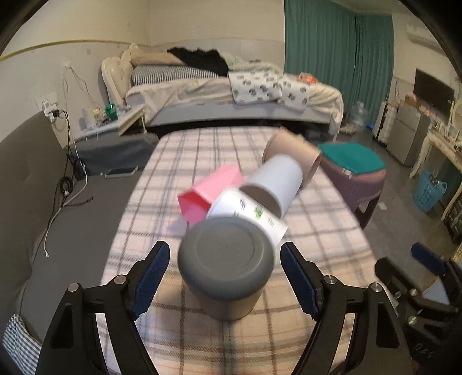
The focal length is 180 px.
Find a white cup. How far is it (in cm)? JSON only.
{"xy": [231, 202], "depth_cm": 19.2}
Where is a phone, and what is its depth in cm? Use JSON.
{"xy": [117, 172], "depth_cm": 71.5}
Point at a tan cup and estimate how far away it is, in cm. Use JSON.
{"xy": [283, 142], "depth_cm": 28.4}
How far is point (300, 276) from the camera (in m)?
0.079
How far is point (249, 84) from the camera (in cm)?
119.0
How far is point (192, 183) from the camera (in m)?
0.324
